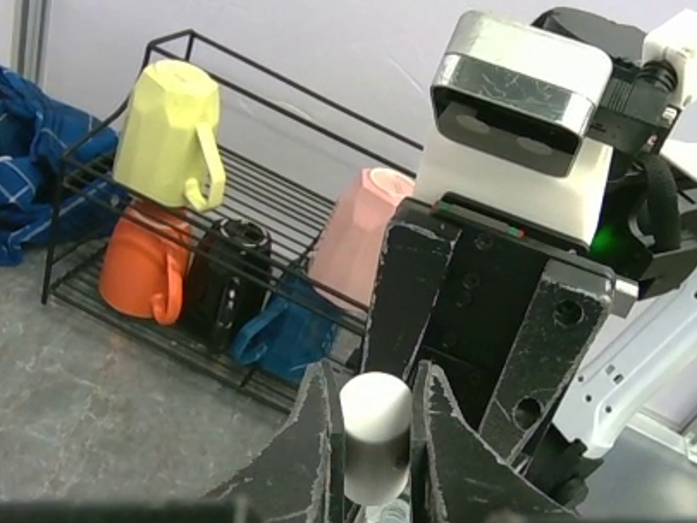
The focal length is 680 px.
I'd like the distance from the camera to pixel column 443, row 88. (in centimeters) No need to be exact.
17 cm, roughly.
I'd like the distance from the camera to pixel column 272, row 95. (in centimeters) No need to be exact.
86 cm, roughly.
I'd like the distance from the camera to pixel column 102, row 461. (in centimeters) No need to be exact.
56 cm, roughly.
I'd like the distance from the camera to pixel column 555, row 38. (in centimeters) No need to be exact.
17 cm, roughly.
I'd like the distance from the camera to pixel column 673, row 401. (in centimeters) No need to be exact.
87 cm, roughly.
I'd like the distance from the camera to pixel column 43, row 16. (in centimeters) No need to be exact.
90 cm, roughly.
